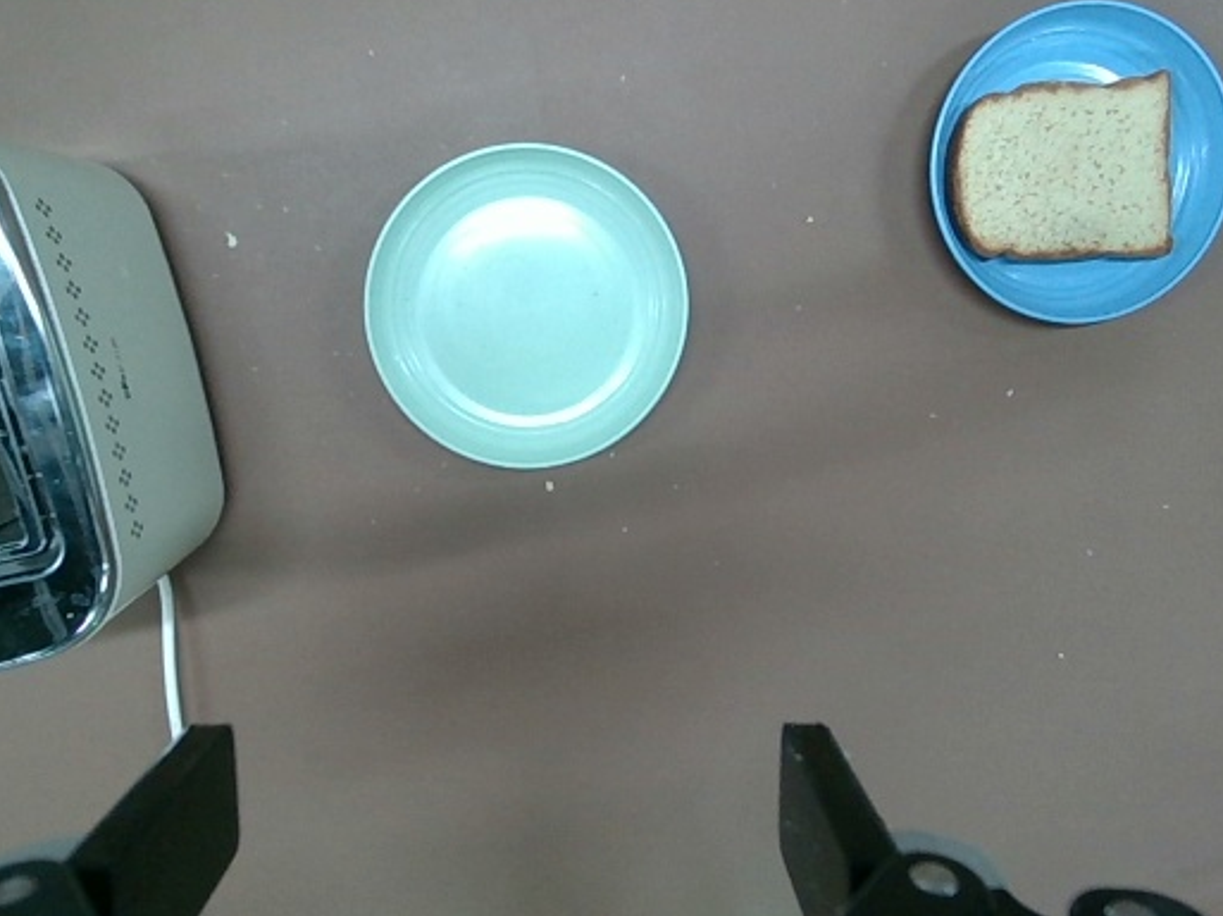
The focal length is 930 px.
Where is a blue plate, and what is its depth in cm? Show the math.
Pixel: (1212, 89)
Edge pixels: (1083, 1), (1083, 325)
Span in pixels = 325 − 1 = 324 px
Physical span ≈ 20.0 cm
Depth = focal length × physical span / span in pixels = 930 × 20.0 / 324 = 57.4 cm
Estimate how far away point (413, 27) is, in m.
0.563
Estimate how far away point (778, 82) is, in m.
0.579
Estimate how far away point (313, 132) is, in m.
0.568
